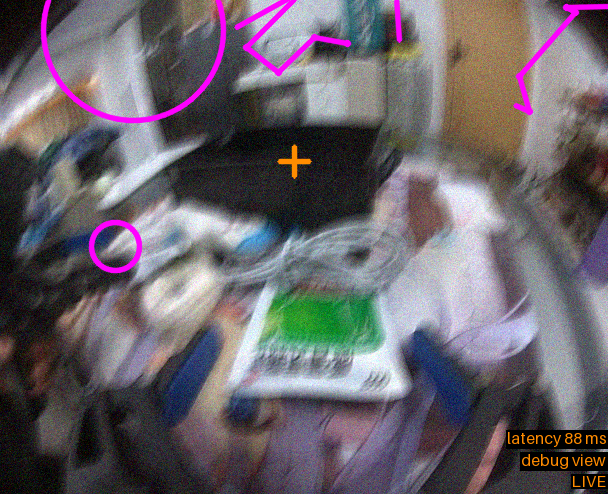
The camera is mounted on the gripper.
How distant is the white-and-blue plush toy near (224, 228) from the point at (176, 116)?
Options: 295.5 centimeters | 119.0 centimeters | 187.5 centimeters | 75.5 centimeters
295.5 centimeters
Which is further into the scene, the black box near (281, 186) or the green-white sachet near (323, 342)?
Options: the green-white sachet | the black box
the black box
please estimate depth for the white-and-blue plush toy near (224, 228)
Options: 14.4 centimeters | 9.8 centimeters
14.4 centimeters
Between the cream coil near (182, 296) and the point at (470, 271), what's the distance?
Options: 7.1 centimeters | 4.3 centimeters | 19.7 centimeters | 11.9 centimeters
19.7 centimeters
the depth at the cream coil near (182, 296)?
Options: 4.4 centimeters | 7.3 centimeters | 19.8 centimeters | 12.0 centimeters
12.0 centimeters
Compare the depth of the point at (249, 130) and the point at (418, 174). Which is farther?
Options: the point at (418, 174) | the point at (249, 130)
the point at (418, 174)
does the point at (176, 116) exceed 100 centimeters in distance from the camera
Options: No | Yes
Yes
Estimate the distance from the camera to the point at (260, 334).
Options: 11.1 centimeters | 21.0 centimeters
11.1 centimeters
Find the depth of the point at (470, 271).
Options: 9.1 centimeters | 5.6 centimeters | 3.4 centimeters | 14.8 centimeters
14.8 centimeters
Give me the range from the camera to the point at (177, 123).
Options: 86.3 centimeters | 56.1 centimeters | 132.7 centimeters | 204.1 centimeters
204.1 centimeters
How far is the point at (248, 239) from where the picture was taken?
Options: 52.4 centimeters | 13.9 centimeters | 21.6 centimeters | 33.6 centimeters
13.9 centimeters
